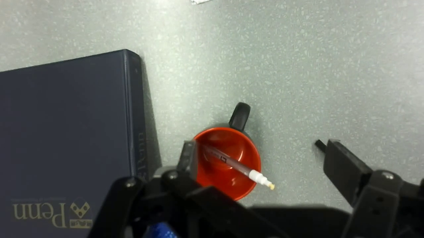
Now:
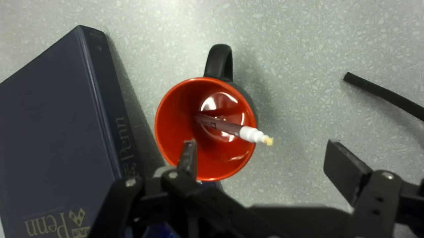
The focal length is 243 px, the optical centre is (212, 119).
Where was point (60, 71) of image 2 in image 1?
[96, 81]
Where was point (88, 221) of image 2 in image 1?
[91, 215]
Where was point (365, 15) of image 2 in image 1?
[338, 105]
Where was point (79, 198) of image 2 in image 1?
[86, 194]
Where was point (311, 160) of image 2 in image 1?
[279, 195]
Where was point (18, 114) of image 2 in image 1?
[35, 104]
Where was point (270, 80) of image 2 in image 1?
[265, 130]
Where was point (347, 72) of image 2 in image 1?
[318, 140]
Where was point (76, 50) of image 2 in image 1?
[118, 68]
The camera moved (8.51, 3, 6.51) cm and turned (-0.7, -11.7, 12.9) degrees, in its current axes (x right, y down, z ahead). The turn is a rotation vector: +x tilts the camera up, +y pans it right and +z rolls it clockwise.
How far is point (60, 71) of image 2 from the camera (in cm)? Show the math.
Same point in image 1: (96, 81)
Lens distortion: small
Without the rotation = (96, 81) rotated by (0.7, 11.7, -12.9) degrees = (146, 100)
Parallax in x = 146 − 60 = 86 px
Pixels from centre = 146 − 212 = -66 px
Depth = (focal length × move right − pixels from centre × move ahead) / parallax = (243 × 8.51 − (-66) × 6.51) / 86 = (2067.93 − (-429.66)) / 86 = 2497.59 / 86 = 29.0 cm
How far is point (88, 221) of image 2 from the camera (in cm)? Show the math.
Same point in image 1: (91, 215)
Lens distortion: small
Without the rotation = (91, 215) rotated by (0.7, 11.7, -12.9) degrees = (170, 223)
Parallax in x = 170 − 88 = 82 px
Pixels from centre = 170 − 212 = -42 px
Depth = (focal length × move right − pixels from centre × move ahead) / parallax = (243 × 8.51 − (-42) × 6.51) / 82 = (2067.93 − (-273.42)) / 82 = 2341.35 / 82 = 28.6 cm
